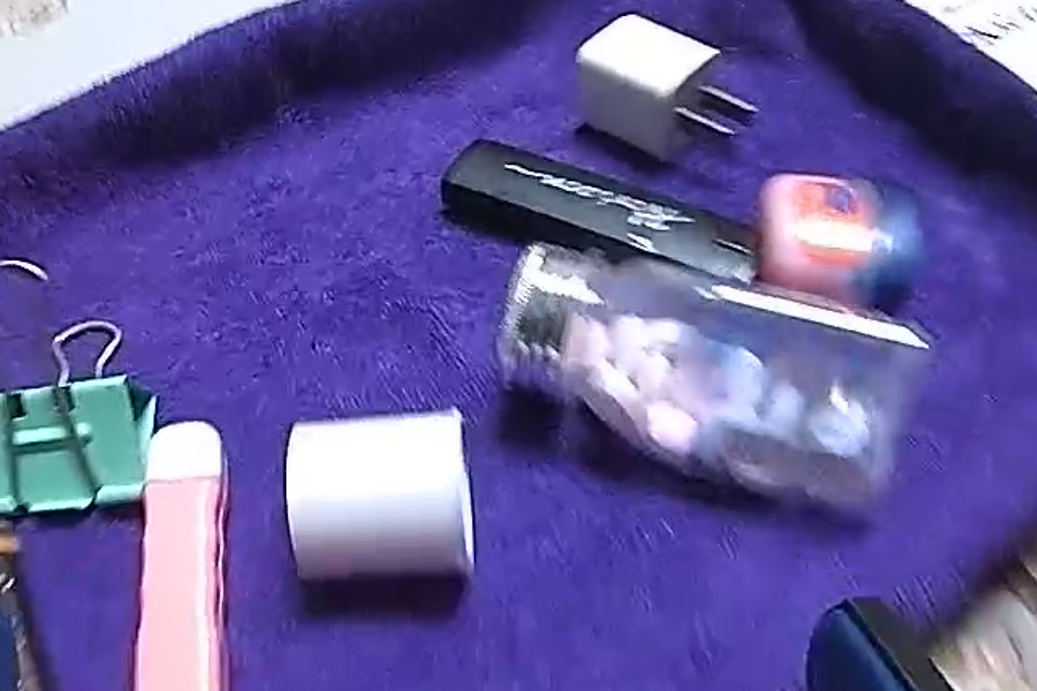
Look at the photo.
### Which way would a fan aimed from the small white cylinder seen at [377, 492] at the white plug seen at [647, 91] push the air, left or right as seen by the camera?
right

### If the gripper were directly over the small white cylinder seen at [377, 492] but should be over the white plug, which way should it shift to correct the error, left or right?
right

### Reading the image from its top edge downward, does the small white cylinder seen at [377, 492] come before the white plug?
no

